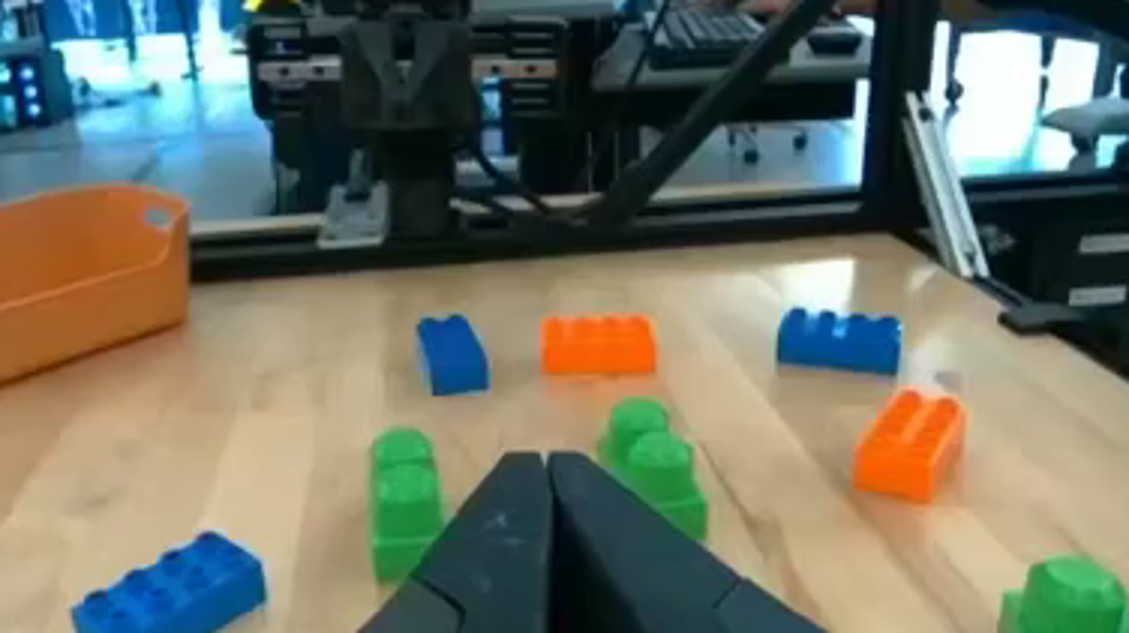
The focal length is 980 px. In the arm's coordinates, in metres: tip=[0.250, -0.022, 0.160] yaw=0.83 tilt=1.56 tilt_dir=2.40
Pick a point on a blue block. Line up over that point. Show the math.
Blue block: at (139, 622)
Going straight down, the gripper lands: below the picture
Offset right in the picture ≈ -0.132 m
Offset up in the picture ≈ 0.187 m
Picture right, in the arm's axes = (cos(yaw), sin(yaw)) = (cos(0.83), sin(0.83)) = (0.675, 0.738)
Picture up, in the arm's axes = (-sin(yaw), cos(yaw)) = (-0.738, 0.675)
Move = offset right × picture right + offset up × picture up = -0.132 × (0.675, 0.738) + 0.187 × (-0.738, 0.675) = (-0.227, 0.029) m
Target = tip + move = (0.250, -0.022) + (-0.227, 0.029) = (0.023, 0.007) m
Length of the move = √((-0.227)² + 0.029²) = 0.229 m
Lined up before moving (within 0.02 m)? 0.229 ≥ 0.02, so no
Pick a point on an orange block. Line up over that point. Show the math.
Orange block: at (908, 451)
Going straight down, the gripper lands: below the picture
Offset right in the picture ≈ 0.171 m
Offset up in the picture ≈ 0.271 m
Picture right, in the arm's axes = (cos(yaw), sin(yaw)) = (cos(0.83), sin(0.83)) = (0.675, 0.738)
Picture up, in the arm's axes = (-sin(yaw), cos(yaw)) = (-0.738, 0.675)
Move = offset right × picture right + offset up × picture up = 0.171 × (0.675, 0.738) + 0.271 × (-0.738, 0.675) = (-0.085, 0.309) m
Target = tip + move = (0.250, -0.022) + (-0.085, 0.309) = (0.165, 0.287) m
Length of the move = √((-0.085)² + 0.309²) = 0.320 m
Lined up before moving (within 0.02 m)? 0.320 ≥ 0.02, so no
